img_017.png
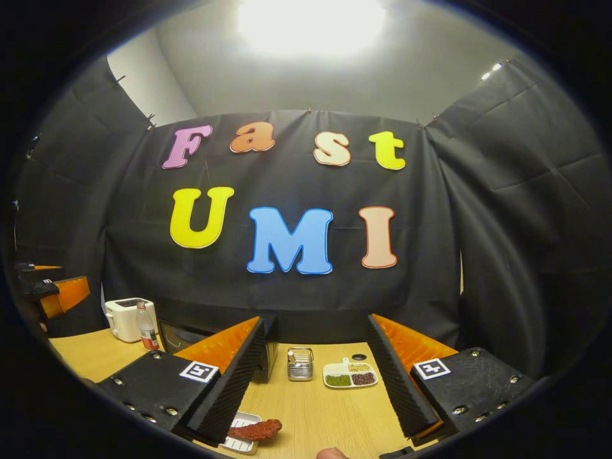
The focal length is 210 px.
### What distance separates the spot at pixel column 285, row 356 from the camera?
The spot at pixel column 285, row 356 sits about 0.607 metres away.

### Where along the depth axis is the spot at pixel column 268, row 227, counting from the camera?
About 0.827 metres.

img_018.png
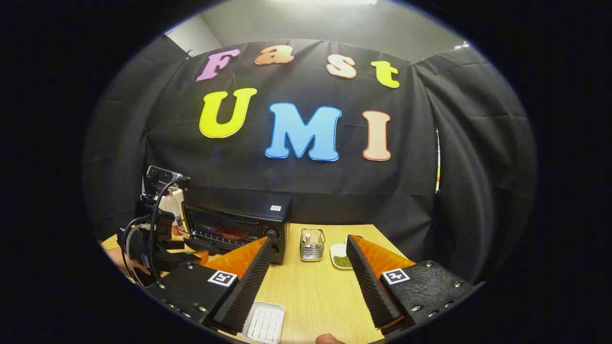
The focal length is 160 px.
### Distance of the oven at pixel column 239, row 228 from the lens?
The camera is 0.377 metres from the oven at pixel column 239, row 228.

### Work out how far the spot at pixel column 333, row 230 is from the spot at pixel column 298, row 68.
It's about 0.958 metres.

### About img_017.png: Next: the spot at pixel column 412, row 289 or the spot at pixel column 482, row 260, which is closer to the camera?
Should be the spot at pixel column 482, row 260.

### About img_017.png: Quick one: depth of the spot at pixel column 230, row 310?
It's 0.755 metres away.

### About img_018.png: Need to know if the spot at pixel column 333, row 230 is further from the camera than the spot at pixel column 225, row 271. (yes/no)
Yes

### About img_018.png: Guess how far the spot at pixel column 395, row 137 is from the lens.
Approximately 0.685 metres.

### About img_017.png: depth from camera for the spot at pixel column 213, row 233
That's 0.820 metres.

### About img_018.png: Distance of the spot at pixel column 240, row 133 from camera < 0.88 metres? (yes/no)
Yes

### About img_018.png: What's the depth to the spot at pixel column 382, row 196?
Close to 0.703 metres.

